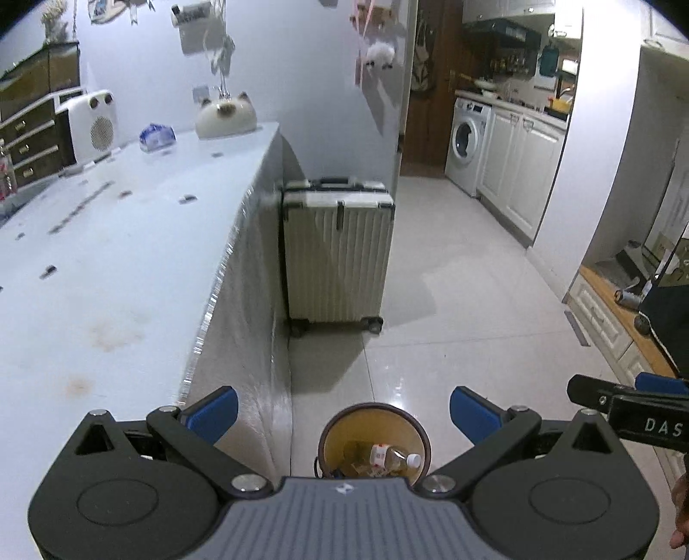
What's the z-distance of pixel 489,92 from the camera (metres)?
2.072
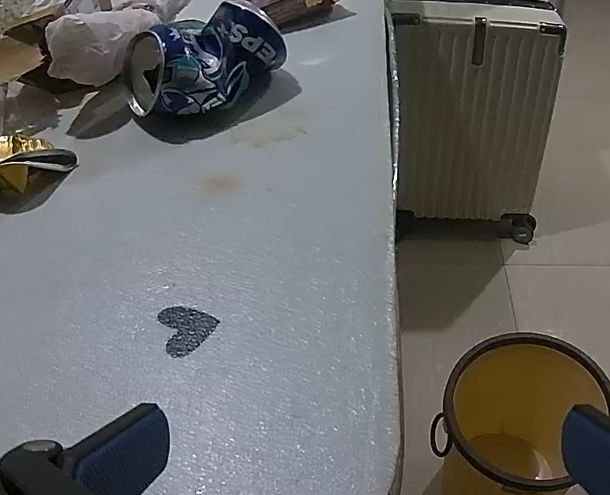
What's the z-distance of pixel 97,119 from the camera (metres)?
0.389
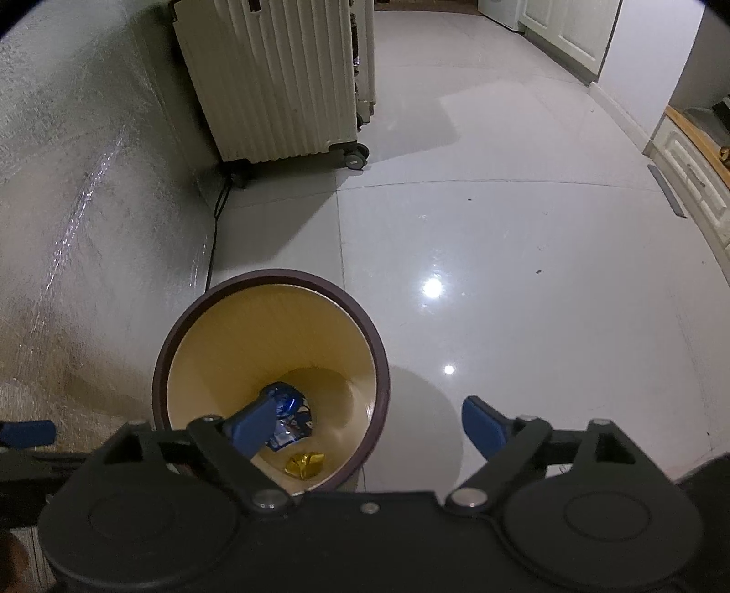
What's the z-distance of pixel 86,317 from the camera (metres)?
0.291
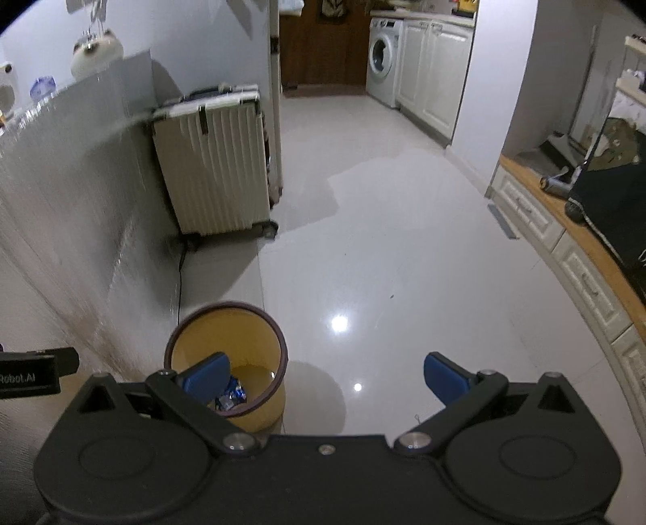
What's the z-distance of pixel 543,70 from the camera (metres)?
0.852
